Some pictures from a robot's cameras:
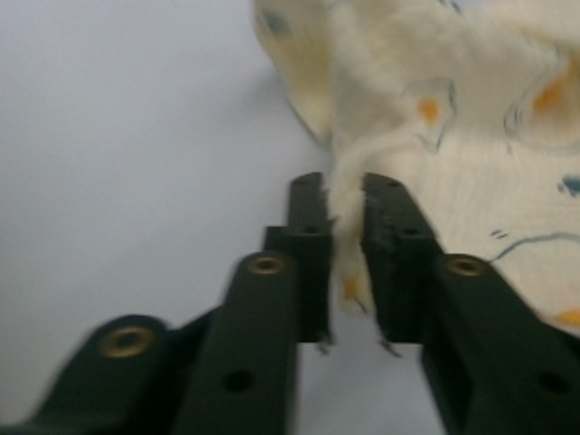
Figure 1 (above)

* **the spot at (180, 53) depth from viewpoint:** 21.2 centimeters.
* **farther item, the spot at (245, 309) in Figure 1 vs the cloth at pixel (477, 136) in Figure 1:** The cloth at pixel (477, 136) in Figure 1.
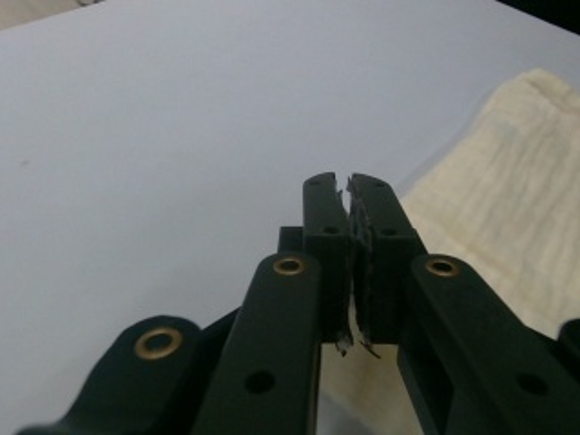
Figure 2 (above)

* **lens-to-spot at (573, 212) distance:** 18.3 centimeters.
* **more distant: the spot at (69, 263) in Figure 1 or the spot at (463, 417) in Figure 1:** The spot at (69, 263) in Figure 1.
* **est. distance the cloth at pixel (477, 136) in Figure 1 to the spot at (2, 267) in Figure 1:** 21.0 centimeters.
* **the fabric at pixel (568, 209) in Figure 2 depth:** 18.5 centimeters.
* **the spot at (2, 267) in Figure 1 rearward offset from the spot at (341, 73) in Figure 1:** 2.8 centimeters.
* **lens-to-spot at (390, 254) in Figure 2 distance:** 8.1 centimeters.
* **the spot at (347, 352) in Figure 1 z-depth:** 15.1 centimeters.
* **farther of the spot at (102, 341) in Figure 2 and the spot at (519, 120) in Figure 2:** The spot at (519, 120) in Figure 2.
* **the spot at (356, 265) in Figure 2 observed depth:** 9.7 centimeters.
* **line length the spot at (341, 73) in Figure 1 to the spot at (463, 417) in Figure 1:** 11.2 centimeters.
